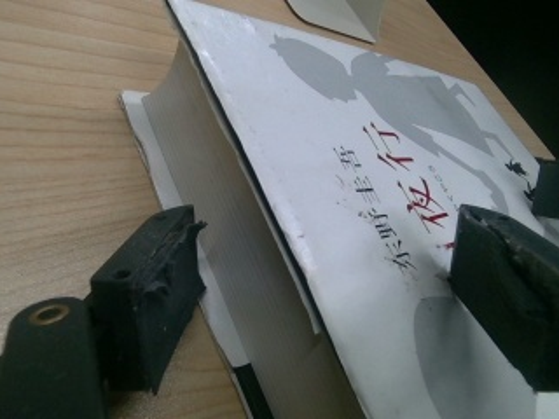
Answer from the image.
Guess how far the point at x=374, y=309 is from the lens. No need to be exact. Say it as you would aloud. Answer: eight centimetres
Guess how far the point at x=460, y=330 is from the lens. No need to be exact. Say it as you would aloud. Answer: nine centimetres
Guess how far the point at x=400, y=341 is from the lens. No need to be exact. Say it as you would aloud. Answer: eight centimetres
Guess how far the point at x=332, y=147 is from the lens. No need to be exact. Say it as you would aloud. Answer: ten centimetres
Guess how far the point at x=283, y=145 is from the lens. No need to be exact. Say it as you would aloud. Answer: nine centimetres
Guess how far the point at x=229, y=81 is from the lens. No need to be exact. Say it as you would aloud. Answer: nine centimetres
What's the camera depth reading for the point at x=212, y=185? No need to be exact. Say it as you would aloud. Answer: nine centimetres
